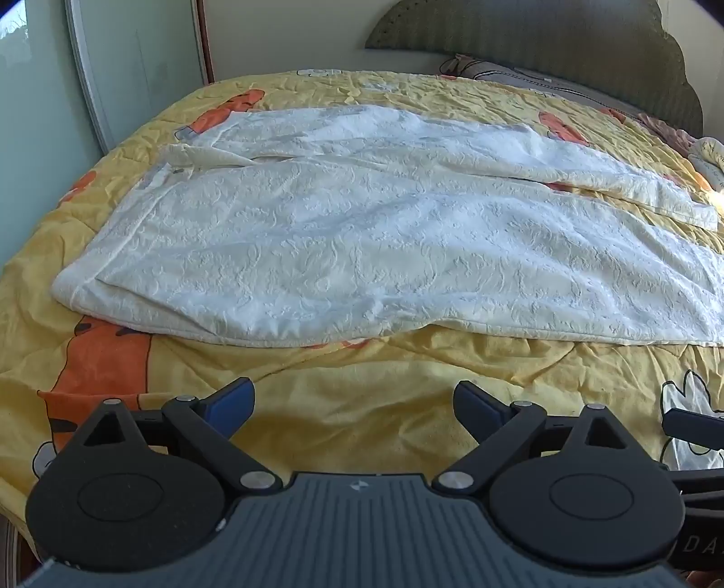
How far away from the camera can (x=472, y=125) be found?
397 millimetres

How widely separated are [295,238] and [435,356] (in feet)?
0.386

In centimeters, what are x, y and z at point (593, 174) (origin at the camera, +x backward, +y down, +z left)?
(-31.4, -15.7, -28.6)

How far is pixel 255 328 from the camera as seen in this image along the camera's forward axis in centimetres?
18.5

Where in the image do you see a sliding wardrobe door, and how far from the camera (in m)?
(136,68), 0.738 m

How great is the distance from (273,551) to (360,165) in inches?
12.10

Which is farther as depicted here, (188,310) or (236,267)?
(236,267)

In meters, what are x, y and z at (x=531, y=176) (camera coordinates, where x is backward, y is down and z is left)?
(-0.309, -0.136, -0.185)

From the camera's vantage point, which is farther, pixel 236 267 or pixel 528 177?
pixel 528 177

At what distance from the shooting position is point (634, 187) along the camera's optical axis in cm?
31.2

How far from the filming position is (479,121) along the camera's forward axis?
44.5 centimetres

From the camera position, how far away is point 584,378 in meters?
0.171

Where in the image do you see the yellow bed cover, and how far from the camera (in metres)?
[363,388], 0.165 metres

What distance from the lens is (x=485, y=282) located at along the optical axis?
0.218 metres

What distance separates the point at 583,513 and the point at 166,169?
0.430 m

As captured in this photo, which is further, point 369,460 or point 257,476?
point 369,460

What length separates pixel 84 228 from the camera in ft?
0.884

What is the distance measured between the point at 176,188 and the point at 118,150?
0.877ft

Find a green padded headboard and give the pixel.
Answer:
(544,40)

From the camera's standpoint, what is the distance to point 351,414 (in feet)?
0.519
